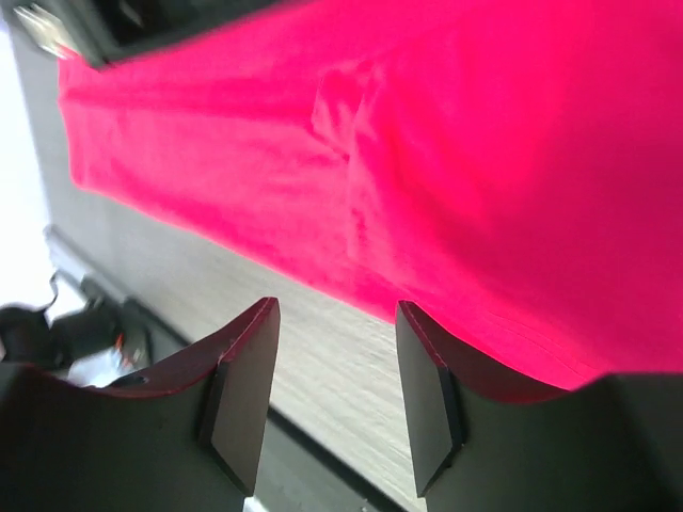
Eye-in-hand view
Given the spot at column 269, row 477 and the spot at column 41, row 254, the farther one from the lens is the spot at column 41, row 254.
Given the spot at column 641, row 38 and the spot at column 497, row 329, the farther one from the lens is the spot at column 497, row 329.
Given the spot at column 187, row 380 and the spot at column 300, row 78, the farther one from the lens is the spot at column 300, row 78.
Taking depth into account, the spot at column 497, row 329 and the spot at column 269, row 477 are 27.7 cm apart.
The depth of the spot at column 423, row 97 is 17.7 cm.
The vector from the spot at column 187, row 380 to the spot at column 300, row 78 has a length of 19.0 cm.
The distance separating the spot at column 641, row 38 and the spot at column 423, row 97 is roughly 7.7 cm.
